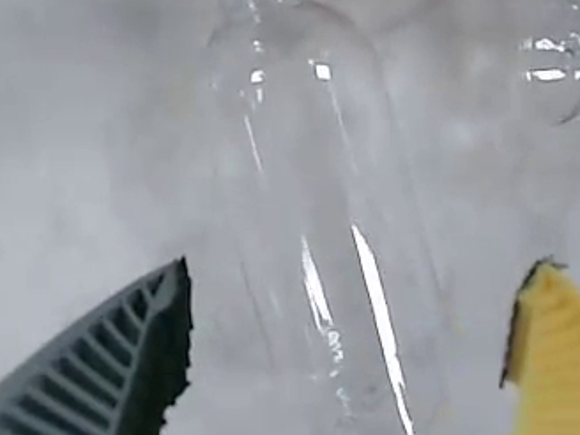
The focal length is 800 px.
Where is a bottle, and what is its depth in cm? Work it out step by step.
Location: (324, 220)
Endpoints: (229, 213), (403, 167)
Apparent span = √((403 - 229)² + (213 - 167)²) = 180 px
Physical span ≈ 4.7 cm
Distance from the camera = focal length × physical span / apparent span = 800 × 4.7 / 180 = 20.9 cm
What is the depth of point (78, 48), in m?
0.19
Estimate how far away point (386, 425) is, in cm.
21.4
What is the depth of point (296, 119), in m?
0.20
